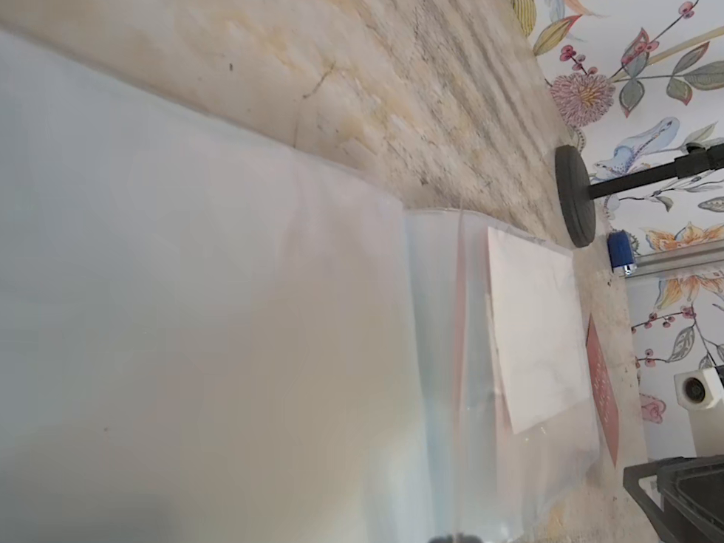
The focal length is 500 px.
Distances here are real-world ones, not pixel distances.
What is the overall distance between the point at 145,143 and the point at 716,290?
0.970 meters

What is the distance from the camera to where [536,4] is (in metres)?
0.462

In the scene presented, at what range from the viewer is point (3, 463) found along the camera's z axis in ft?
0.333

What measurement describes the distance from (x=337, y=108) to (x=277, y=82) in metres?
0.032

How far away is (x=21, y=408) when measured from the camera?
10.5cm

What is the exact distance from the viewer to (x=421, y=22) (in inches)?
11.38

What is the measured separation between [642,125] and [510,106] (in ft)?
0.944

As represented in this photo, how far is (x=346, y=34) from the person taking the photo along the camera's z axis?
22.0 cm

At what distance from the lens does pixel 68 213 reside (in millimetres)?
118

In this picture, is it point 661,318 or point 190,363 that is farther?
point 661,318

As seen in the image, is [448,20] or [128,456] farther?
[448,20]

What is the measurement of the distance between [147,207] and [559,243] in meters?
0.429

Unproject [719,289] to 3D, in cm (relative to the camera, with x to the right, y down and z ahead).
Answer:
(65.3, 3.1, 80.2)

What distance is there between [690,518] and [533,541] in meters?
0.131

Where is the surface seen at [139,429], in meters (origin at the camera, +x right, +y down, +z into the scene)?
(-0.047, 0.033, 0.121)

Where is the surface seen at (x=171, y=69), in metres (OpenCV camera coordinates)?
(-0.049, -0.050, 0.146)

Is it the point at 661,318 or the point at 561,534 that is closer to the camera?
the point at 561,534

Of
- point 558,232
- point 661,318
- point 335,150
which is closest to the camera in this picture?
point 335,150

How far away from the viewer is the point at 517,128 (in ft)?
1.366

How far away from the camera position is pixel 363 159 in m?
0.213

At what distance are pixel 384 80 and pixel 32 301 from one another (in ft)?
0.574

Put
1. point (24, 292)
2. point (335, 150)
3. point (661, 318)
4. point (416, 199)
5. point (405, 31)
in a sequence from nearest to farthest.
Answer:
point (24, 292) < point (335, 150) < point (416, 199) < point (405, 31) < point (661, 318)

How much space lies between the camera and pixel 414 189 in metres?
0.245
